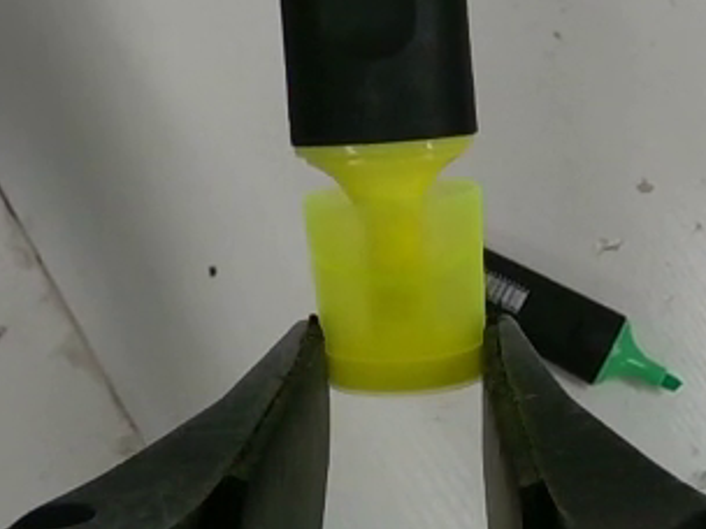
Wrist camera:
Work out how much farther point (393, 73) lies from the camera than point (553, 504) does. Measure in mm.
About 47 millimeters
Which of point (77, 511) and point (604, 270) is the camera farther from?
Point (604, 270)
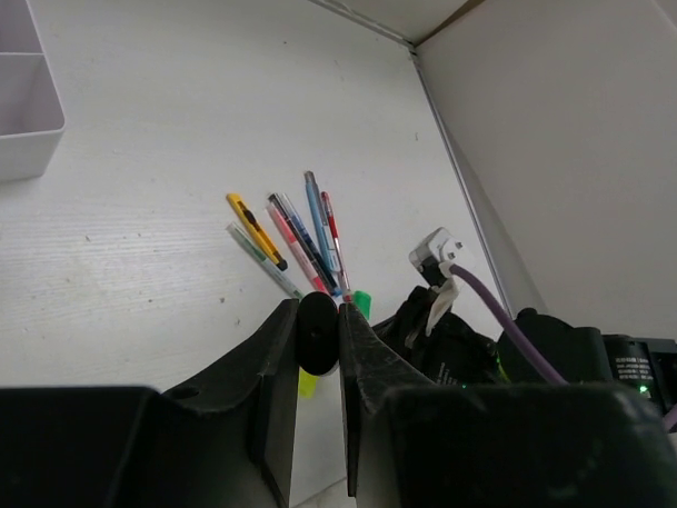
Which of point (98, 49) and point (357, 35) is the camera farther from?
Point (357, 35)
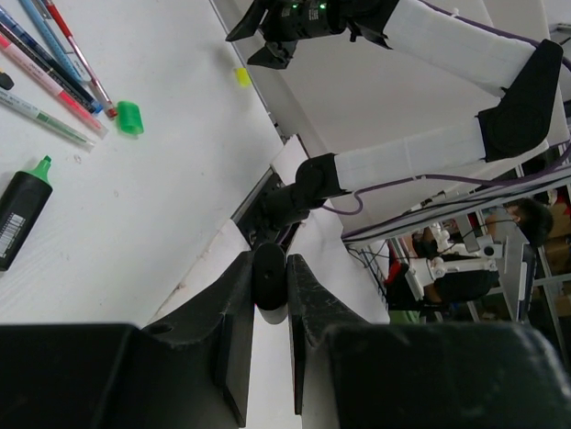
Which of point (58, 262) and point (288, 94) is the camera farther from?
Point (288, 94)
